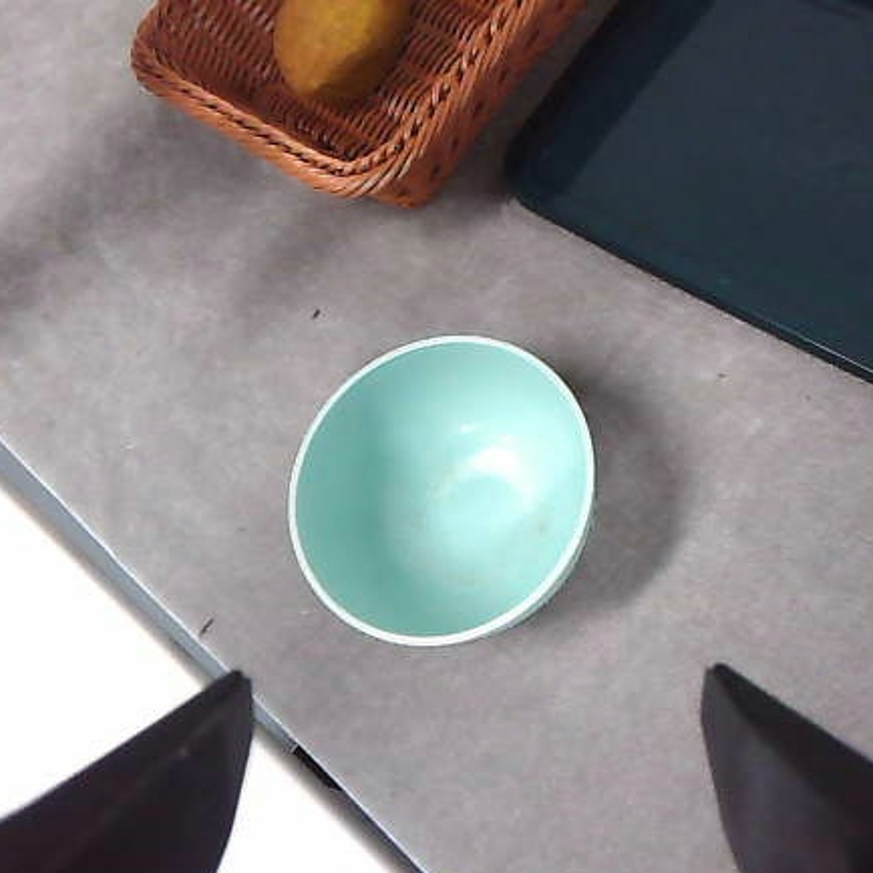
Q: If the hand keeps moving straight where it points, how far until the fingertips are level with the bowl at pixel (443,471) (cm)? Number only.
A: 26.1
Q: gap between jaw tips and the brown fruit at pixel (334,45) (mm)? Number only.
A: 387
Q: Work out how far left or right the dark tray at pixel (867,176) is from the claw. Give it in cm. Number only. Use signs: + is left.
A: -16.1
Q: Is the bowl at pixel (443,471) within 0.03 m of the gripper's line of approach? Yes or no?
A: no
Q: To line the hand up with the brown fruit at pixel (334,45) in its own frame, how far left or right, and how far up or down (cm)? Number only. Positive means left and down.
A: (6.5, -10.8)
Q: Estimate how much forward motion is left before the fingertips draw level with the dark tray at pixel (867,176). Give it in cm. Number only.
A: 28.9
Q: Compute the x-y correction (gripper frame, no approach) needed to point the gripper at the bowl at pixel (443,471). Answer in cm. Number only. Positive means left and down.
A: (1.4, 6.6)
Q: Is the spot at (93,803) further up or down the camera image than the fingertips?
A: down
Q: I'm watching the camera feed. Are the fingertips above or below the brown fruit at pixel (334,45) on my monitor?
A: below
